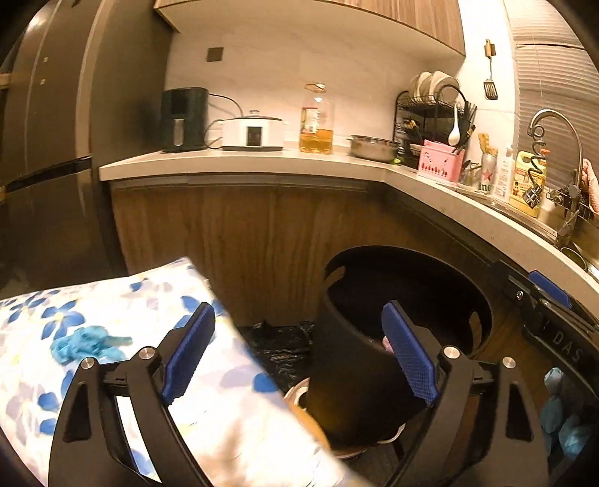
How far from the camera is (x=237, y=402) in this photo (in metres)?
0.180

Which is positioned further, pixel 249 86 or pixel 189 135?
pixel 249 86

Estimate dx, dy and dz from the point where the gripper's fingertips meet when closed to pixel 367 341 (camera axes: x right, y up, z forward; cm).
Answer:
(5.6, -4.3, 4.0)

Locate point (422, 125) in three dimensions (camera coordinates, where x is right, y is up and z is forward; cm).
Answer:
(74.4, 71.8, 110.8)

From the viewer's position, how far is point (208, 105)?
0.978 m

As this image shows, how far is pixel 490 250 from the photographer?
319mm

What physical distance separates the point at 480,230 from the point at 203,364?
1.557 feet

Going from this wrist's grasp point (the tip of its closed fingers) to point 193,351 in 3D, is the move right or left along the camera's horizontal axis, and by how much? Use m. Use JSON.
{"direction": "left", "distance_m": 0.043}

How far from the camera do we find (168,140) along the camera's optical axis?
80.0 centimetres

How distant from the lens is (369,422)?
0.221m

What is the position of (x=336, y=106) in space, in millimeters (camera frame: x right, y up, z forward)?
(205, 749, 1081)

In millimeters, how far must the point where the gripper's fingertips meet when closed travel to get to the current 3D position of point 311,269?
726

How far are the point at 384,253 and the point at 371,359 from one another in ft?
0.664

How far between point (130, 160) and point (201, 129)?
36.7 centimetres

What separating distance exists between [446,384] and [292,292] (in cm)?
85.0

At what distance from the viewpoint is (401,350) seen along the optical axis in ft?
0.290

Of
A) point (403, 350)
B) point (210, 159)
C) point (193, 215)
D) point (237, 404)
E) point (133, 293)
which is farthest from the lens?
point (193, 215)

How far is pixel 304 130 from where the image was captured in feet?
3.080

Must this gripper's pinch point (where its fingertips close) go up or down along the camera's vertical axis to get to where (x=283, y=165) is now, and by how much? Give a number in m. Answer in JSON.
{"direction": "up", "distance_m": 0.270}

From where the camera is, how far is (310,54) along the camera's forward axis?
926 mm

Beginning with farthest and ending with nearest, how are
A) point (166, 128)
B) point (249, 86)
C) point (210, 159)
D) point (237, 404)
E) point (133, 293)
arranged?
1. point (249, 86)
2. point (166, 128)
3. point (210, 159)
4. point (133, 293)
5. point (237, 404)

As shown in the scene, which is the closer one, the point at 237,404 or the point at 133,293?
the point at 237,404

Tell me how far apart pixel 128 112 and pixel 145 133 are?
19.1 centimetres

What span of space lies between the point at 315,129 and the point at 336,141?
0.936 feet

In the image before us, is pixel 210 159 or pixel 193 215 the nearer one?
pixel 210 159

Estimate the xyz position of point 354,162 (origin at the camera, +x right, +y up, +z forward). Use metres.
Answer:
(0.189, 0.274, 0.723)

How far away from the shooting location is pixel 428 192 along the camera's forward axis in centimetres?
48.1
